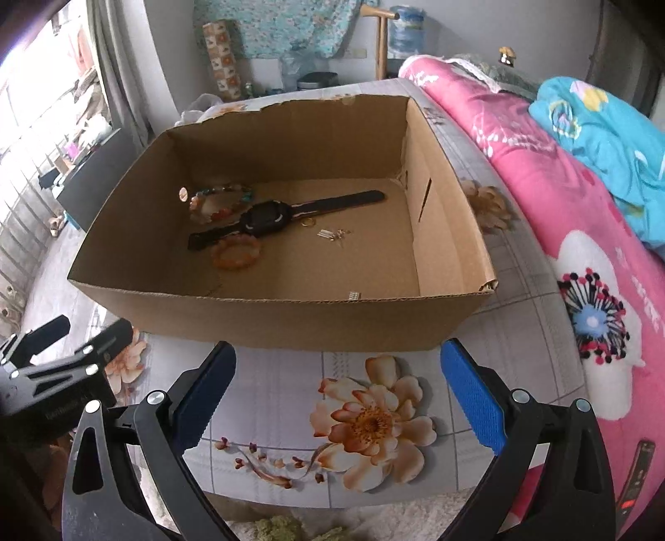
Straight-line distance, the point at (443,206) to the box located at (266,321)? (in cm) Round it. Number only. 13
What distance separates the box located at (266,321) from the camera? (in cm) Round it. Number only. 13
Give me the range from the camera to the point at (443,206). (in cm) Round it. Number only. 16
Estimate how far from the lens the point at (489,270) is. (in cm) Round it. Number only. 10
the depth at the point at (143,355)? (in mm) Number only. 200
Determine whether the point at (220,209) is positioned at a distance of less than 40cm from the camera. yes
